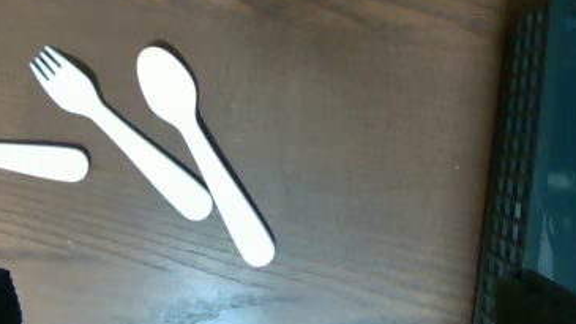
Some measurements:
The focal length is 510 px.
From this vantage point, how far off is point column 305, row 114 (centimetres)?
34.5 cm
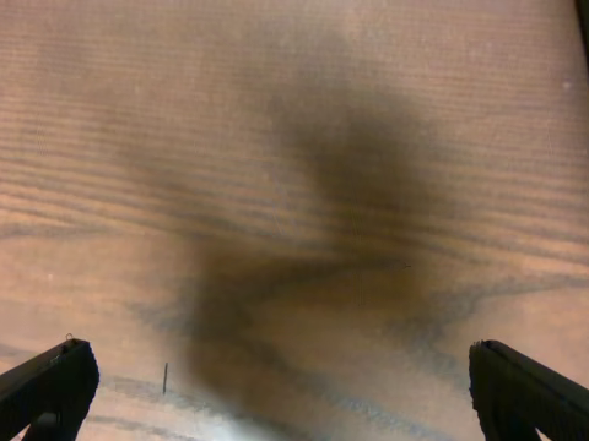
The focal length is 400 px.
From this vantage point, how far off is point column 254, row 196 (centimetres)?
20.2 cm
